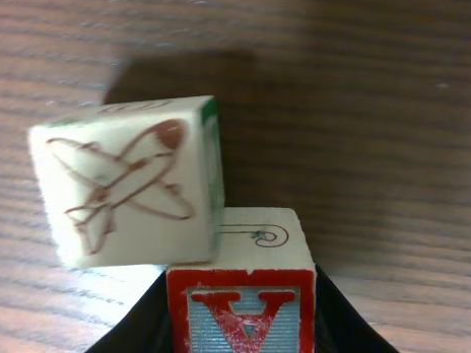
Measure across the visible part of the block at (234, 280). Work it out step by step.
Real size ≈ 3.0 cm
Opposite edges: (166, 280), (315, 280)
Size in the image = 315 - 166 = 149 px
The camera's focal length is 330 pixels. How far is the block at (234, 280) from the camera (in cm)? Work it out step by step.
Distance = focal length × real size / size in the image = 330 × 3.0 / 149 = 6.6 cm
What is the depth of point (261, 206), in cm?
9.2
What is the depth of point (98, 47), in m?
0.082
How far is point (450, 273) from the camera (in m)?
0.097
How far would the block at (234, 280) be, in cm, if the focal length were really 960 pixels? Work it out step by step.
Distance = focal length × real size / size in the image = 960 × 3.0 / 149 = 19.3 cm
